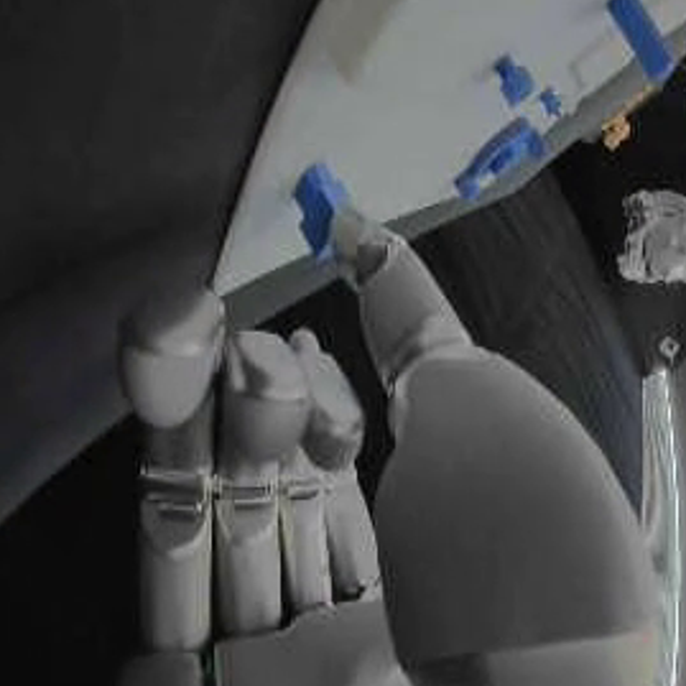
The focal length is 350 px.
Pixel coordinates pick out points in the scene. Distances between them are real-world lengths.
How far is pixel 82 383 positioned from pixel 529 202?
1990mm

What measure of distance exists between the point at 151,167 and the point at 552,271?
182.2cm

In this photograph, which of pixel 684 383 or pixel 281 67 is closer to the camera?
pixel 281 67

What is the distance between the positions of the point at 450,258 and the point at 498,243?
383 millimetres

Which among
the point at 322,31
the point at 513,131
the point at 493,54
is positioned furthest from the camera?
the point at 513,131

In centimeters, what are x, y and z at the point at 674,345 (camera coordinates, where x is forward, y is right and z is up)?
(199.5, 271.7, 8.0)

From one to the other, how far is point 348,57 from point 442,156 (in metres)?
0.16

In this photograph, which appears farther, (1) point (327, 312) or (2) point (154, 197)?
(1) point (327, 312)

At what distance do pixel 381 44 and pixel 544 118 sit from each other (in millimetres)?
296

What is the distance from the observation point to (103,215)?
0.284ft

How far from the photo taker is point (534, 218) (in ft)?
5.34

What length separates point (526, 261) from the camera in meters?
1.36

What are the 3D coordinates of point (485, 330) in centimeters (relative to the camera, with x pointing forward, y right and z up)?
(99.3, 43.6, 3.8)

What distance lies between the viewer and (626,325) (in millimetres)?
2221

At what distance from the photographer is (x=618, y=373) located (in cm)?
168.9

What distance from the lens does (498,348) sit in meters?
0.99

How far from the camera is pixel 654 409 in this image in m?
1.84

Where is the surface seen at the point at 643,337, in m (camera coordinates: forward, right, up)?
(2.186, 2.514, 0.116)

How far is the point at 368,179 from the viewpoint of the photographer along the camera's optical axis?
7.14 inches

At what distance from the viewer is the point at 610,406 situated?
1.45 meters

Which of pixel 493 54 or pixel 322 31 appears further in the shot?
pixel 493 54

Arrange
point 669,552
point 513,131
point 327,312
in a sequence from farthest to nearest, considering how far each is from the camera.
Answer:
point 669,552 > point 327,312 > point 513,131

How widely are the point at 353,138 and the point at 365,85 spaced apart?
0.05 metres
